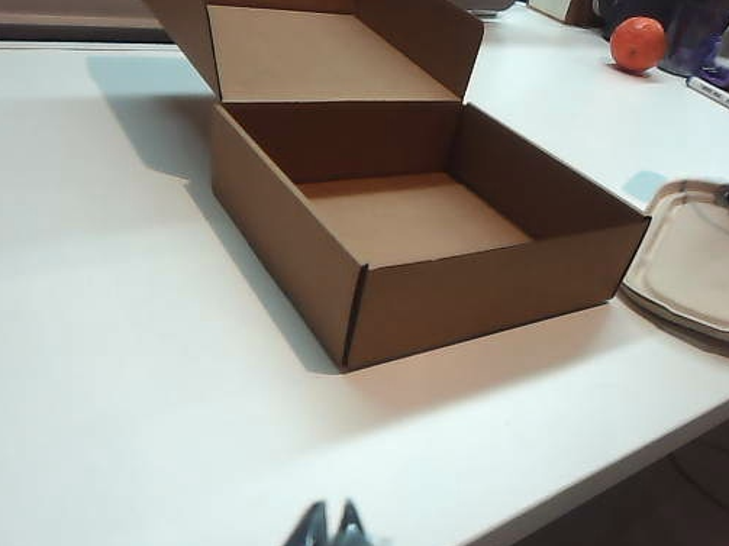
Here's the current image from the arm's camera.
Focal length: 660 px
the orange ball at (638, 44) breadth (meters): 0.078
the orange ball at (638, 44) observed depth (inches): 37.3
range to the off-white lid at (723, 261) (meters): 0.498
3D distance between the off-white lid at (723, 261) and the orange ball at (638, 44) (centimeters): 55.7
